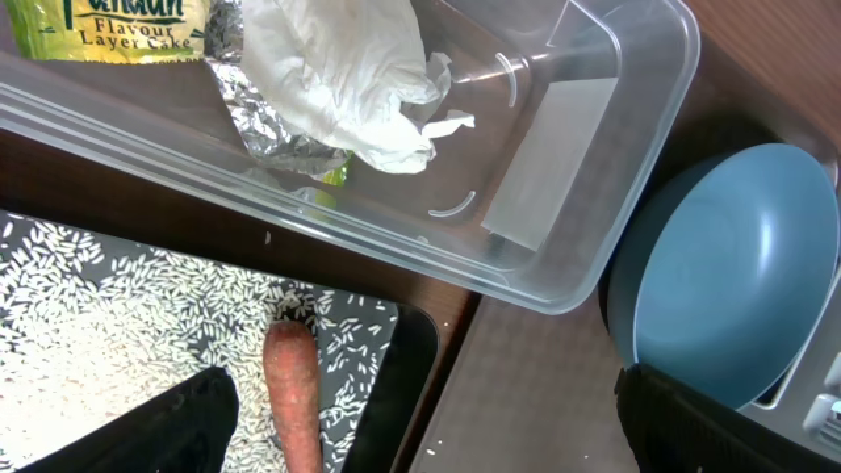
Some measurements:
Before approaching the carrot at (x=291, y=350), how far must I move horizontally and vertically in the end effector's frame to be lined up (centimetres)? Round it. left: 6 / down: 7
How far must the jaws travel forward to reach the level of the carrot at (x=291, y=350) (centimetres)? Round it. 9
